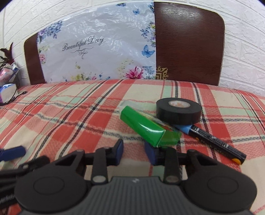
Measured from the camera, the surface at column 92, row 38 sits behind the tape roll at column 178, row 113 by 15.3 cm.
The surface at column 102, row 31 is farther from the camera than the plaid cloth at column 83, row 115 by 9.0 cm.
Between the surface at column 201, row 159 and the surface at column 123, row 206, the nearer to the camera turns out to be the surface at column 123, row 206.
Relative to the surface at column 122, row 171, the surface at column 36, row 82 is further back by 32.6 cm.
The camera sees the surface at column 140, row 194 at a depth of 4.5 cm.
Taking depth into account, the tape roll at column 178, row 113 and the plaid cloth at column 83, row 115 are 16.0 cm apart.
